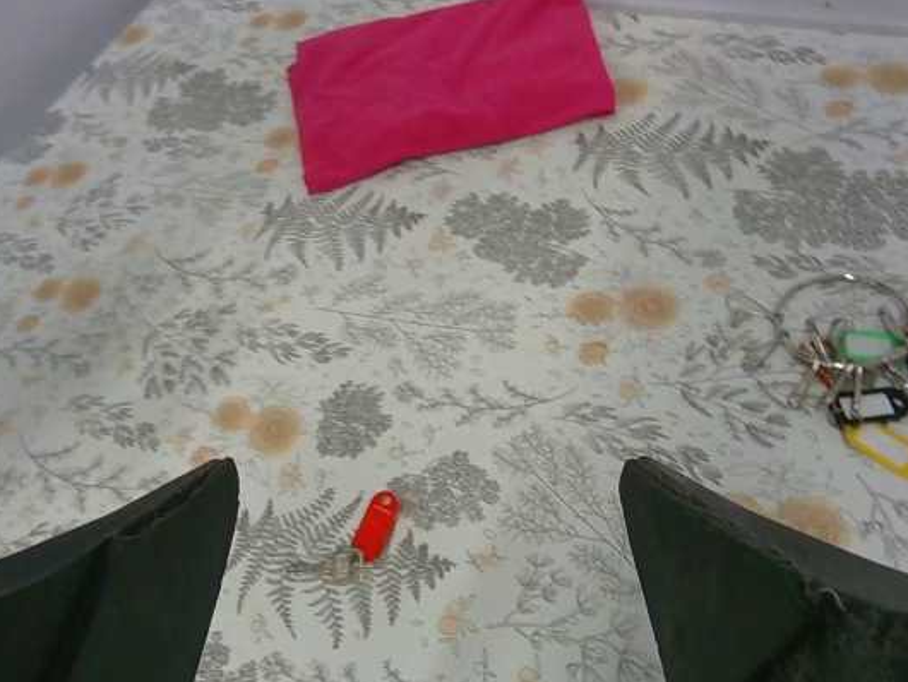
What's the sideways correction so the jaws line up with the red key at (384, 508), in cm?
3.2 centimeters left.
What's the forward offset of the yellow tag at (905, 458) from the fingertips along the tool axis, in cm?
Approximately 14.4 centimeters.
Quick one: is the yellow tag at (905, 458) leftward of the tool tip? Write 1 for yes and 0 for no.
0
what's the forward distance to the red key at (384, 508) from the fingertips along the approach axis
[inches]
Approximately 5.5 inches.
